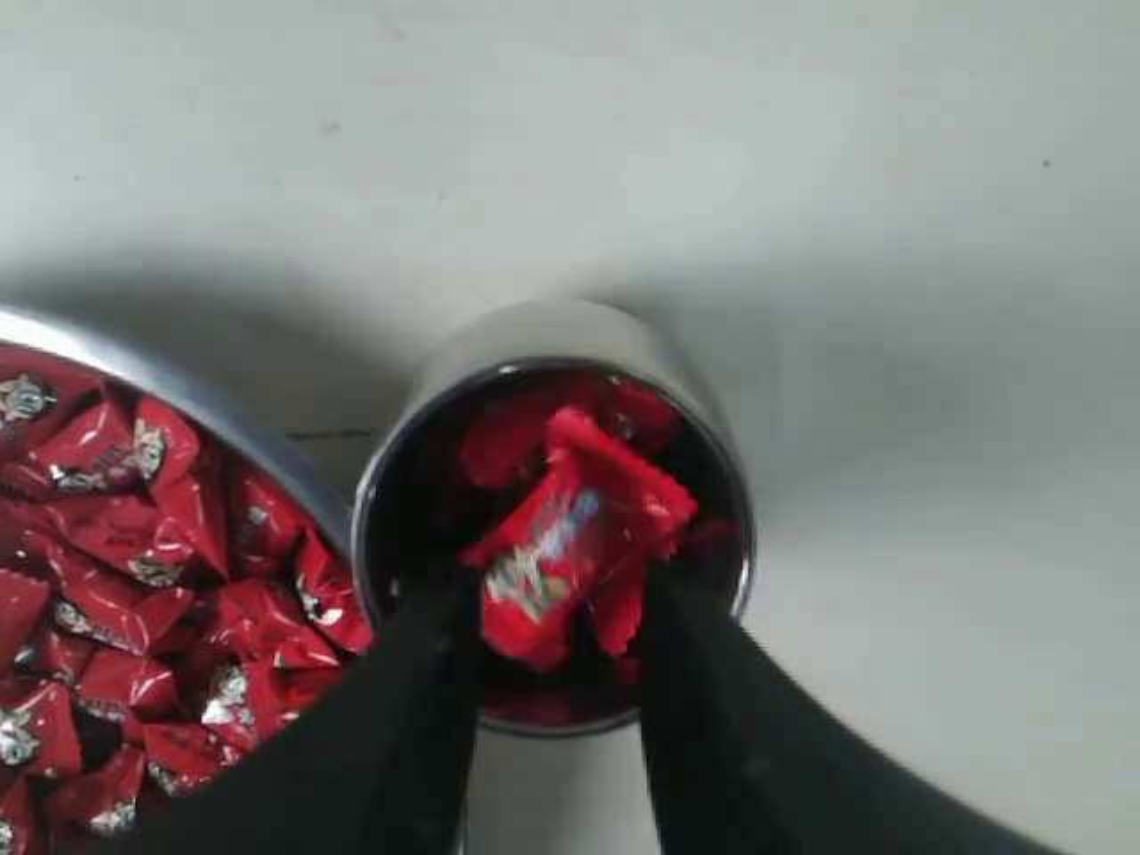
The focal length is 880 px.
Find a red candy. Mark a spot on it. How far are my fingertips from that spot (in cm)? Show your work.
Where the fingertips would meet: pixel (563, 623), depth ≈ 12.0 cm
Red candy: pixel (38, 729), depth ≈ 21.7 cm
Ahead = object depth - fingertip depth = 21.7 - 12.0 = 9.7 cm
Right of the fingertips ≈ -12.9 cm
Down from the fingertips ≈ 5.1 cm
Total distance = sqrt(ahead^2 + right^2 + down^2) = sqrt(9.7^2 + (-12.9)^2 + 5.1^2) = 16.9 cm
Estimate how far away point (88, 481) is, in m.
0.204
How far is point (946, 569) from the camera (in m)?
0.229
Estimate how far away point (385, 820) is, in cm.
6.4
